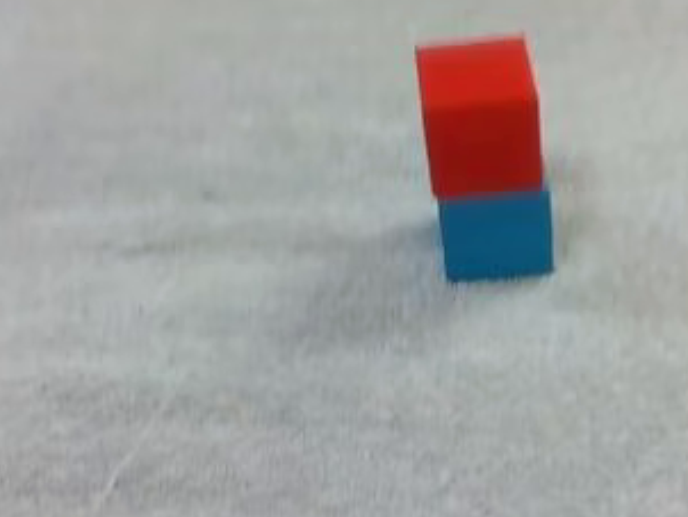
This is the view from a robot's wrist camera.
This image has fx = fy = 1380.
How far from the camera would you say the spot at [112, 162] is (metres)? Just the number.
0.594
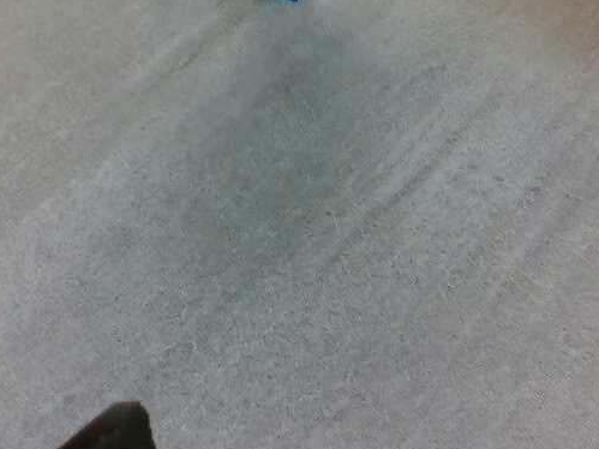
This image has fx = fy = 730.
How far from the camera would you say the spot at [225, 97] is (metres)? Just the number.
0.608
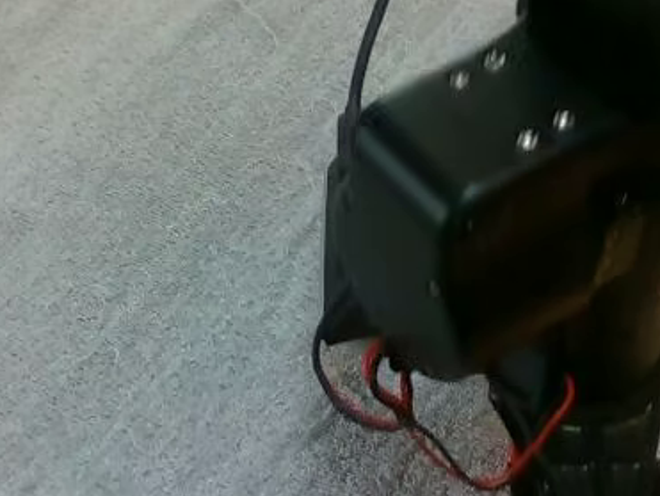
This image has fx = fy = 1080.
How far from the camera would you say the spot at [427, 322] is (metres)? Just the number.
0.264
